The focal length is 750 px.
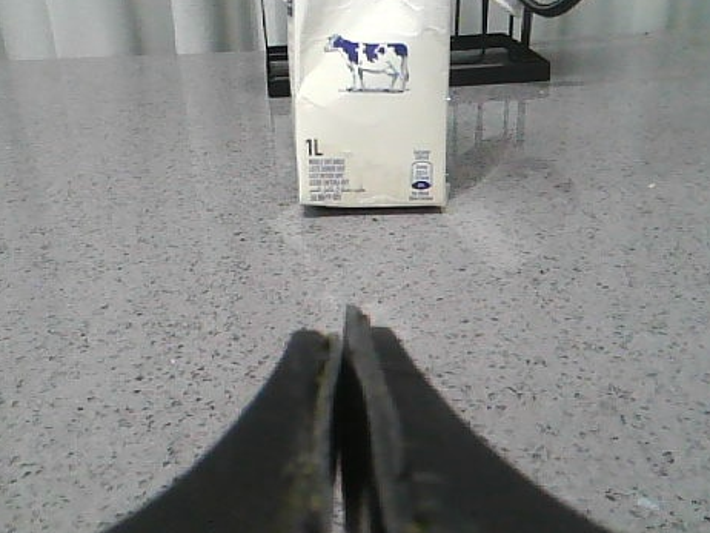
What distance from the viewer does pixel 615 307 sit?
29.2 centimetres

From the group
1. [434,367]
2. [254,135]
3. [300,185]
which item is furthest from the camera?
[254,135]

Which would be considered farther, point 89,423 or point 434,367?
point 434,367

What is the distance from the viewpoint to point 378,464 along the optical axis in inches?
3.22

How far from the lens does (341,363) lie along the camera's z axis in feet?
0.373

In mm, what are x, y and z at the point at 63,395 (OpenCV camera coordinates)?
(-97, 43, 255)

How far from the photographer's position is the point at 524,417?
238 millimetres

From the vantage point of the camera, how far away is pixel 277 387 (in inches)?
3.86

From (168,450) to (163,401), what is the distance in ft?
0.077

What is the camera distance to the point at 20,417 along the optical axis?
24.6cm

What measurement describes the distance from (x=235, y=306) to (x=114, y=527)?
239 mm

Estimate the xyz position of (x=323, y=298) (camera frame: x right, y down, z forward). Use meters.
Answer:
(-0.013, 0.013, 0.305)

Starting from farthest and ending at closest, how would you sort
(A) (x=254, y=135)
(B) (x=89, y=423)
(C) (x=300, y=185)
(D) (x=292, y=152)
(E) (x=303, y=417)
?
(A) (x=254, y=135) → (D) (x=292, y=152) → (C) (x=300, y=185) → (B) (x=89, y=423) → (E) (x=303, y=417)

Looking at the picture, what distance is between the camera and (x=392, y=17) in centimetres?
32.8

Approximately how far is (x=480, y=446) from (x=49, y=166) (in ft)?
1.414

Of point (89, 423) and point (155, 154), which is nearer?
point (89, 423)

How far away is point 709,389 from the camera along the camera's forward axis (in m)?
0.247

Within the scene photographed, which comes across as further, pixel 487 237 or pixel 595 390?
pixel 487 237

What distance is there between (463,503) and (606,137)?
435 mm

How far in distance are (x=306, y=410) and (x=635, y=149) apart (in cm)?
40.2

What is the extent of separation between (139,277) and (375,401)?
0.252 m

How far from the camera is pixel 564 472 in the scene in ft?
0.715

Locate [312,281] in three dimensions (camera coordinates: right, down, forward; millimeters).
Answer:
(-18, 6, 318)
